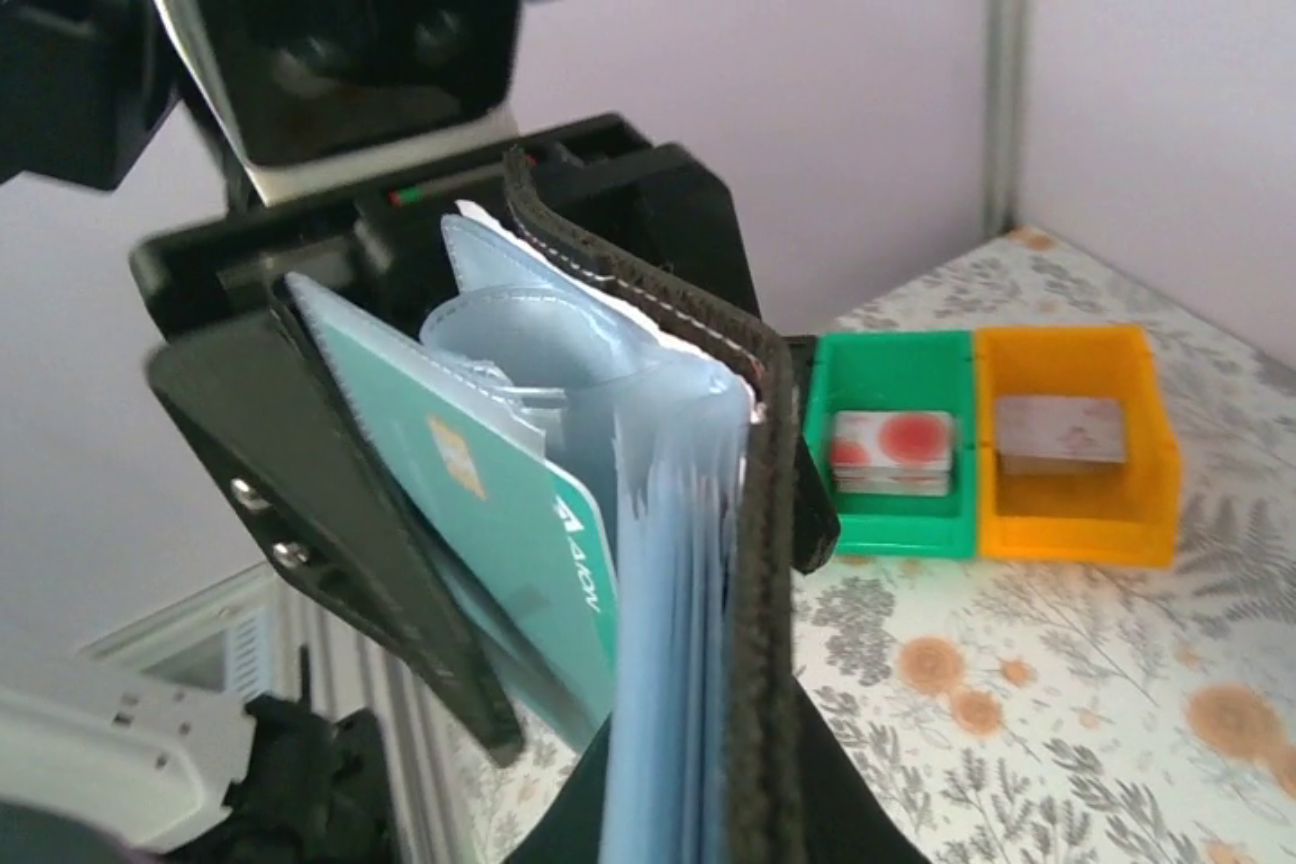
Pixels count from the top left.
Determine the physical width of the orange bin.
~12.2cm
